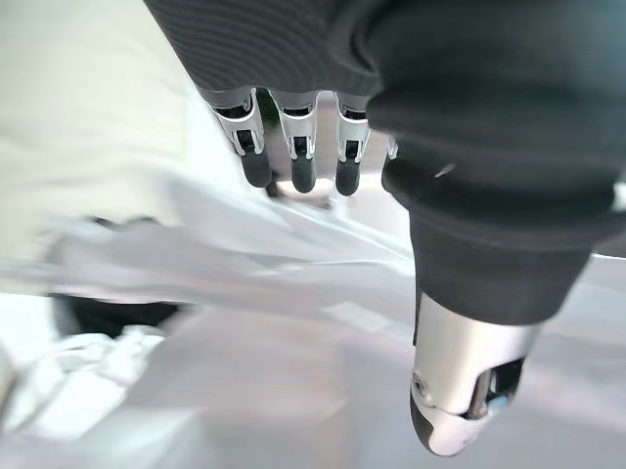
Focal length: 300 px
| closer: the point at (445, 447) or the point at (560, 110) | The point at (560, 110). |
| the point at (425, 397) depth from viewpoint | 8.3 cm. |
| depth to the point at (18, 374) | 31.6 cm. |
| distance between the point at (18, 374) and the point at (321, 82) | 44.1 cm. |
| distance camera to the point at (481, 348) | 6.6 cm. |
| the point at (445, 447) distance from the point at (332, 56) | 10.8 cm. |
